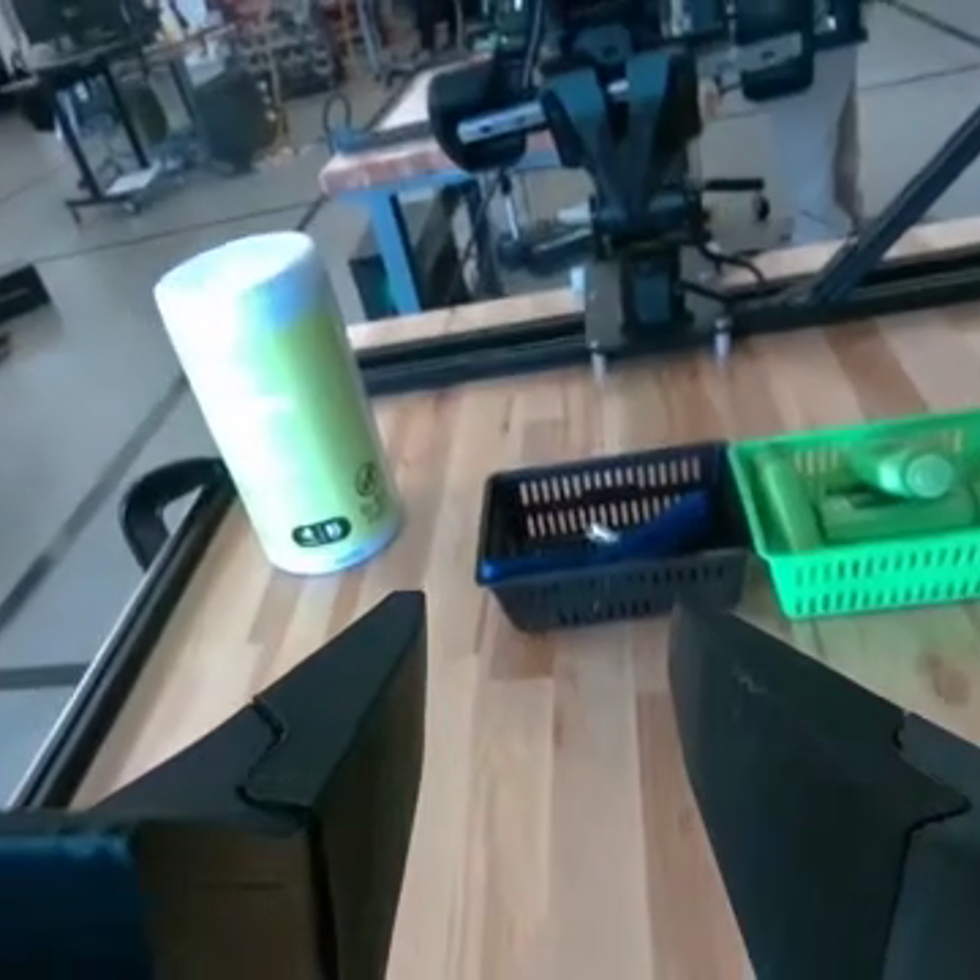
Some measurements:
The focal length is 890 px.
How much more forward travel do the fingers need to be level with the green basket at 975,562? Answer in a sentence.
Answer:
For the fingertips to be even with the green basket at 975,562, the arm must advance 321 mm.
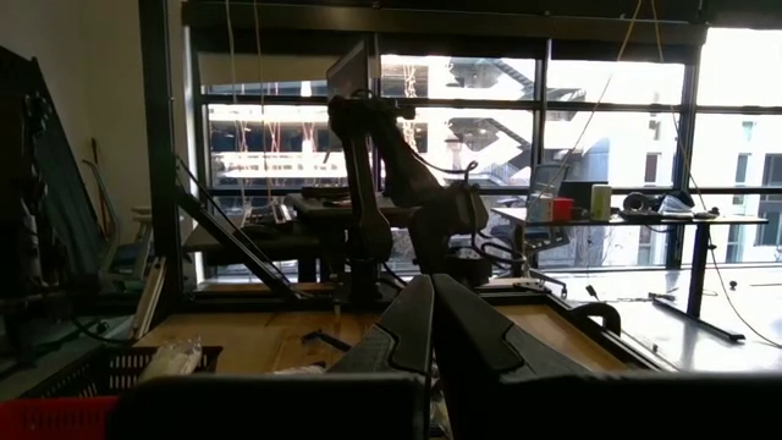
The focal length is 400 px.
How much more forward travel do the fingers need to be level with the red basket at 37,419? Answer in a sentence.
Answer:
For the fingertips to be even with the red basket at 37,419, the arm must advance 171 mm.
